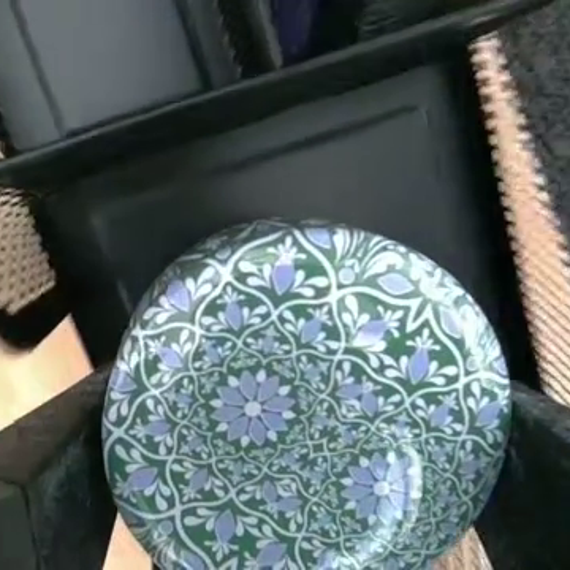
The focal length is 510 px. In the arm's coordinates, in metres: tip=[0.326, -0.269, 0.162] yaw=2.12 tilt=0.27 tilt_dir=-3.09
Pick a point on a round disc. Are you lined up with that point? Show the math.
Round disc: pixel (303, 395)
Going straight down, the gripper lands at: (283, 373)
Gap right in the picture ≈ -0.003 m
Gap up in the picture ≈ 0.004 m
Picture right, in the arm's axes = (cos(yaw), sin(yaw)) = (cos(2.12), sin(2.12)) = (-0.522, 0.853)
Picture up, in the arm's axes = (-sin(yaw), cos(yaw)) = (-0.853, -0.522)
Move = gap right × picture right + gap up × picture up = -0.003 × (-0.522, 0.853) + 0.004 × (-0.853, -0.522) = (-0.002, -0.005) m
Goal = tip + move = (0.326, -0.269) + (-0.002, -0.005) = (0.324, -0.274) m
Length of the move = √((-0.002)² + (-0.005)²) = 0.005 m
Lined up (within 0.02 m)? 0.005 < 0.02, so yes
